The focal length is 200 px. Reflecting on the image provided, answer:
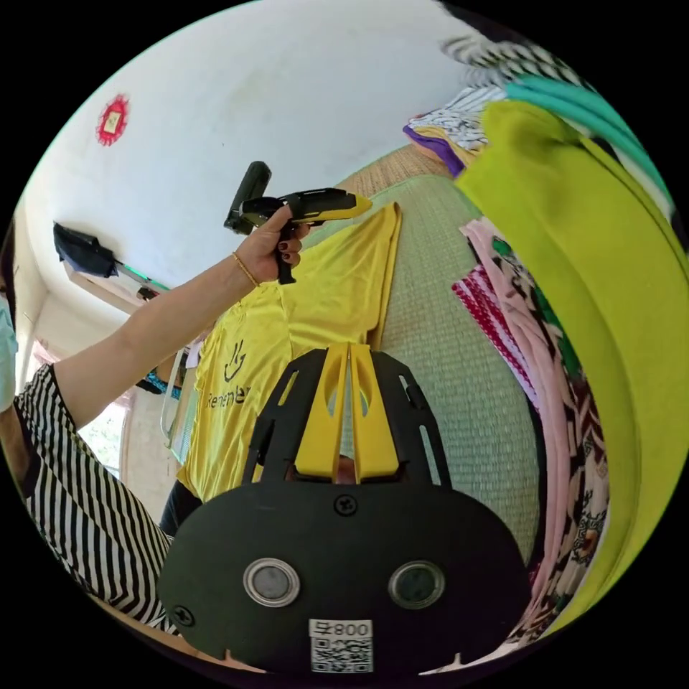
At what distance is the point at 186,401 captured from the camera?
2.904 feet

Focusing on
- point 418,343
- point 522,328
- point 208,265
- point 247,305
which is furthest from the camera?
point 208,265

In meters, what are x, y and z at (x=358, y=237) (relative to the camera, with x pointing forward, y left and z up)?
(0.374, -0.023, 0.229)

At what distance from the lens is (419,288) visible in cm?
25.1

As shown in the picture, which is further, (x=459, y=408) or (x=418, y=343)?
(x=418, y=343)

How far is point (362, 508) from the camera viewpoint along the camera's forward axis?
0.143 ft

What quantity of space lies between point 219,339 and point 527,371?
942 mm

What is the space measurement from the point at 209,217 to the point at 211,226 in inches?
2.33

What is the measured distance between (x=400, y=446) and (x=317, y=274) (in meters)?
0.42

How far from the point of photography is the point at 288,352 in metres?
0.38

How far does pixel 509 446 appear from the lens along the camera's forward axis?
130mm

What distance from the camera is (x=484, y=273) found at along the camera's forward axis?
0.579 feet

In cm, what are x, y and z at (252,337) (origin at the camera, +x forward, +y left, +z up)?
(53.6, 26.8, 3.4)

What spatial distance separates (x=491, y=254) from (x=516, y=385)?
12.6cm

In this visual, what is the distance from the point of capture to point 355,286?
12.93 inches

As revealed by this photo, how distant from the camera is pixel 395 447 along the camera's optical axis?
65 mm

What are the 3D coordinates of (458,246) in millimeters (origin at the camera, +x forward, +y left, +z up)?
(232, -153, 142)

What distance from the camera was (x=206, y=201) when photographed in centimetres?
62.8

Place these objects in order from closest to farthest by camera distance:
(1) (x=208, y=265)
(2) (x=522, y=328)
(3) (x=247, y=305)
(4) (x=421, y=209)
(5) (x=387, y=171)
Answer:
(2) (x=522, y=328), (4) (x=421, y=209), (5) (x=387, y=171), (3) (x=247, y=305), (1) (x=208, y=265)

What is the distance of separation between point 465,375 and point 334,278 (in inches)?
11.52

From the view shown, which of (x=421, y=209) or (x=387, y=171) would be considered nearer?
(x=421, y=209)

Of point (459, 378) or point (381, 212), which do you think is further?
point (381, 212)

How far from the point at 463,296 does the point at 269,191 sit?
85.9 centimetres
